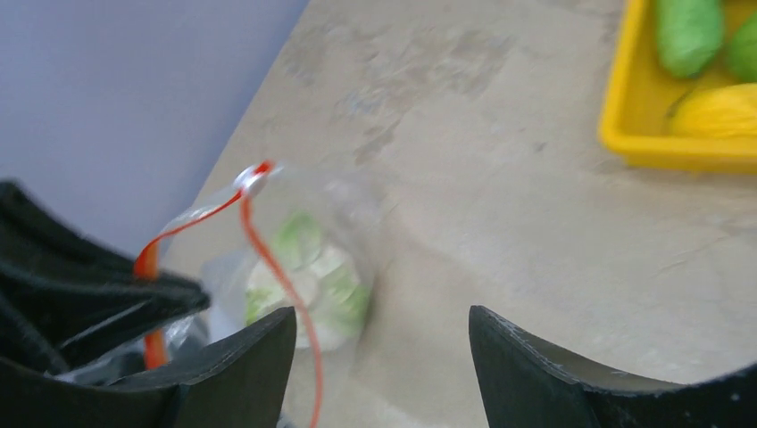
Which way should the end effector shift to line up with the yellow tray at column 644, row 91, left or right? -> right
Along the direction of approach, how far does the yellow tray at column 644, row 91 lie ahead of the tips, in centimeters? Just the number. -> 22.6
